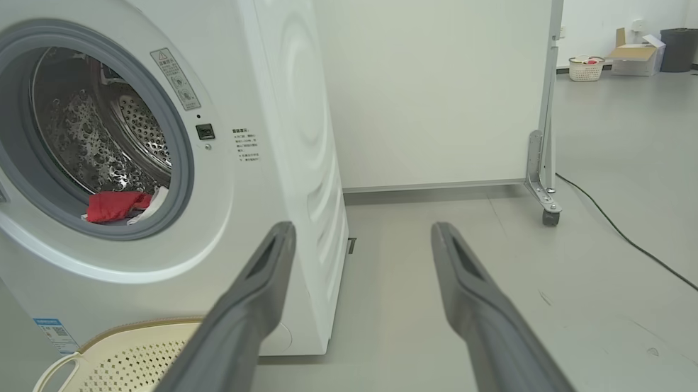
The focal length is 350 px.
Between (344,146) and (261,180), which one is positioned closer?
(261,180)

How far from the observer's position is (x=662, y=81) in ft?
7.854

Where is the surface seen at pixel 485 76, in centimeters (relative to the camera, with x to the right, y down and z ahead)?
(37.2, -32.5, 97.7)

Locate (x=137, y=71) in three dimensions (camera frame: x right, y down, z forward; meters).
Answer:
(-0.267, -0.157, 0.450)

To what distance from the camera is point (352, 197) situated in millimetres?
1315

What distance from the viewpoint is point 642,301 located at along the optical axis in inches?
26.49

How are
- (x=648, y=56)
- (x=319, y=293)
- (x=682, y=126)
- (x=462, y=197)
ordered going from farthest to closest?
(x=648, y=56), (x=682, y=126), (x=462, y=197), (x=319, y=293)

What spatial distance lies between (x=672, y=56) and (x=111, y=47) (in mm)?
3434

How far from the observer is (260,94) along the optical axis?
0.438 meters

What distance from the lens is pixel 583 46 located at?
109.78 inches

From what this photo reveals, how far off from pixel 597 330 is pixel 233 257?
26.64 inches

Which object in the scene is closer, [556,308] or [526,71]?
[556,308]

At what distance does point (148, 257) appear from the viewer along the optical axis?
0.575m

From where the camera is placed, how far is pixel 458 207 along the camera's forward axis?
1.146m

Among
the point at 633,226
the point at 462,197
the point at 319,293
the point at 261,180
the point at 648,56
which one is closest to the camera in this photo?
the point at 261,180

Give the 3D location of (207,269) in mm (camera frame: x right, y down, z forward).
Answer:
(-228, 120, 553)

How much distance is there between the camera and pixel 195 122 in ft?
1.554

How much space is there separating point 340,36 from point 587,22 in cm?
270.4

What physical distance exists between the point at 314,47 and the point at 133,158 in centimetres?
43.5

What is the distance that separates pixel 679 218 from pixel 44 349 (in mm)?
1679

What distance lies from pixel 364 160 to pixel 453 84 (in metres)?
0.334

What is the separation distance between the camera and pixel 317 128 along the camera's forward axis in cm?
73.7

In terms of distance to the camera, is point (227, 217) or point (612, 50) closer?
point (227, 217)
